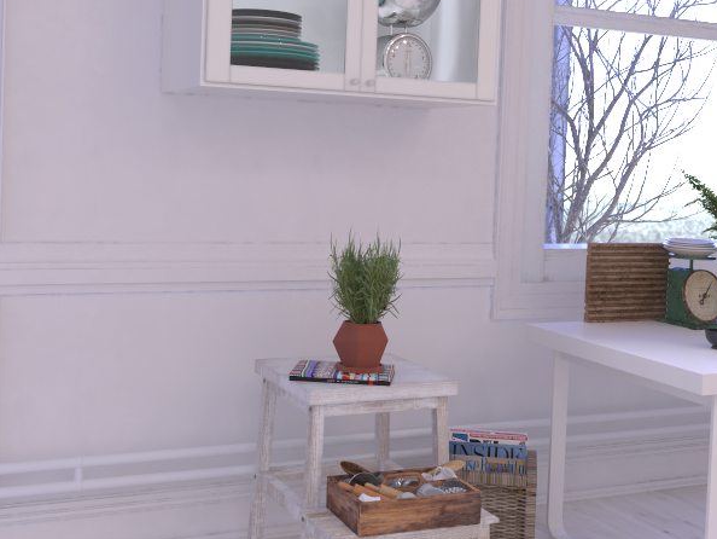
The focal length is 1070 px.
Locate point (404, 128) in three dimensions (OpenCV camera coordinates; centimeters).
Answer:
(14, -42, 319)

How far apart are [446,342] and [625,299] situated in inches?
22.1

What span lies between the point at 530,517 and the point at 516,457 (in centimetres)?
24

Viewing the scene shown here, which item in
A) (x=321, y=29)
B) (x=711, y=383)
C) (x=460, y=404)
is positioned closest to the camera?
(x=711, y=383)

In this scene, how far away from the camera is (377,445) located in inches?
119

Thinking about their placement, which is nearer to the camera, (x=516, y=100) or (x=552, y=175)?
(x=516, y=100)

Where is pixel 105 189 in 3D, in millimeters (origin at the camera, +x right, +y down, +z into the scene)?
(-671, -214, 2850)

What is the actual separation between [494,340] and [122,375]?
1167mm

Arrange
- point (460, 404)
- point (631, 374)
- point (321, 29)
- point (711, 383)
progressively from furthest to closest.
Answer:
point (460, 404), point (631, 374), point (321, 29), point (711, 383)

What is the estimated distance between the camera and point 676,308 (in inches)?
126

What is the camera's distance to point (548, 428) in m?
3.52

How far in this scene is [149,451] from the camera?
9.59 ft

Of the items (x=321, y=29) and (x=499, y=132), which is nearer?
(x=321, y=29)

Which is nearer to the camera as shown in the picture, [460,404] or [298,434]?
[298,434]

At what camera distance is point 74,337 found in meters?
2.86

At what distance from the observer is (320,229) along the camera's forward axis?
3113mm

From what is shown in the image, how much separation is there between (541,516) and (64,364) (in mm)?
1508

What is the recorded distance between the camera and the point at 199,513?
3.05 m

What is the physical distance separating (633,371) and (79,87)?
1594mm

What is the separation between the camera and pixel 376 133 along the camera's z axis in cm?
315

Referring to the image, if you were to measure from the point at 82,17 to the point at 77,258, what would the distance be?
2.06ft

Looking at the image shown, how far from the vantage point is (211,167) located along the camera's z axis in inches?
117

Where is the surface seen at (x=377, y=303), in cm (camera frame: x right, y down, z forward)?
(5, 8, 264)
